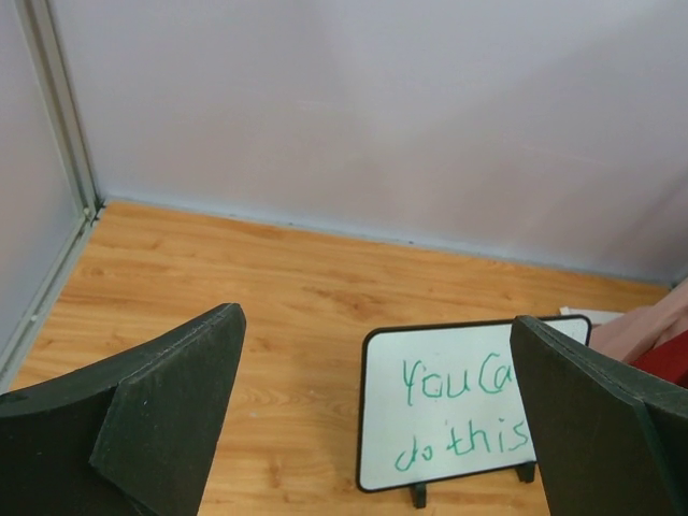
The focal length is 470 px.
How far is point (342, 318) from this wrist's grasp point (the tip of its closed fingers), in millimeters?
584

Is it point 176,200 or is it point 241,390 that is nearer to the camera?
point 241,390

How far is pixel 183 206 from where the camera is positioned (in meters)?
0.823

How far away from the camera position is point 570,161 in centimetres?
75.1

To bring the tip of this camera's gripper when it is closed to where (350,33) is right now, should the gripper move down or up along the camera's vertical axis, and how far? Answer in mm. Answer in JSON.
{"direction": "up", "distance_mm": 316}

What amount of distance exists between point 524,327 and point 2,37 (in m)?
0.665

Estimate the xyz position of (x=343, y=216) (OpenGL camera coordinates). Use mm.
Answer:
(1, 75, -846)

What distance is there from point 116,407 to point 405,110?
0.671 m

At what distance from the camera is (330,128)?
2.352 feet

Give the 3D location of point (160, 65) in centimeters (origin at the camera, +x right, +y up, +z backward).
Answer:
(-24.9, 26.3, -65.1)

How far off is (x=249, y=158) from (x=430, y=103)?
29.7 cm

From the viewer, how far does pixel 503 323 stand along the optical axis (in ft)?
1.729

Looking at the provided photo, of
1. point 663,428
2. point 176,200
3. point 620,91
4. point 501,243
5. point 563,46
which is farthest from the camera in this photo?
point 501,243

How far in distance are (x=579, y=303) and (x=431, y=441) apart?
0.480 metres

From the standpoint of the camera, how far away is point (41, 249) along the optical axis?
2.299 ft

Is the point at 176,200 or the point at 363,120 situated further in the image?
the point at 176,200

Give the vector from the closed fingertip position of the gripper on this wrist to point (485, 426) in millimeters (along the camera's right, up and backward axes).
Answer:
(164, -188, -409)

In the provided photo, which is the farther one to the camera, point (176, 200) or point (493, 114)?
point (176, 200)

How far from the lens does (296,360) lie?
66.6 cm

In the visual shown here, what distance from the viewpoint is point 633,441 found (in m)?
0.073

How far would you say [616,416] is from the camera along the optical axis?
0.079 meters

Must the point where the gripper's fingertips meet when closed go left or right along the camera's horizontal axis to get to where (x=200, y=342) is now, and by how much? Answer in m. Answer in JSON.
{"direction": "left", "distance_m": 0.046}

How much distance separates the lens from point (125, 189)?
0.815 metres

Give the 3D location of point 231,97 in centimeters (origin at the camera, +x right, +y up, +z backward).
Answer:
(-16.1, 23.2, -68.4)

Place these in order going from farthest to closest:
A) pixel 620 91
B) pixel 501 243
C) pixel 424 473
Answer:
pixel 501 243
pixel 620 91
pixel 424 473

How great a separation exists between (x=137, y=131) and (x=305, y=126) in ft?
0.844

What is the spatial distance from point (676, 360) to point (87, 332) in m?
0.761
